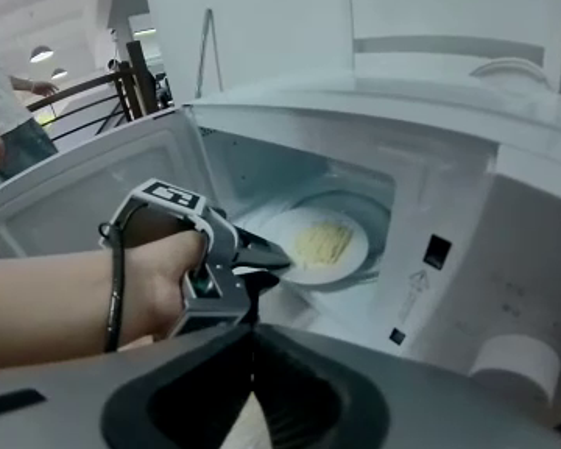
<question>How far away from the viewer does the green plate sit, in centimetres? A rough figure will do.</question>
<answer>Not in view</answer>
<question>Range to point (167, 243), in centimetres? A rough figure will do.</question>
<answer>About 17 cm</answer>
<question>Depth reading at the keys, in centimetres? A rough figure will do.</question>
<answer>No keys visible</answer>
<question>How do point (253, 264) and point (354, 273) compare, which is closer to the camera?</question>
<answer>Point (253, 264)</answer>
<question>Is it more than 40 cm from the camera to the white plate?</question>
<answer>No</answer>
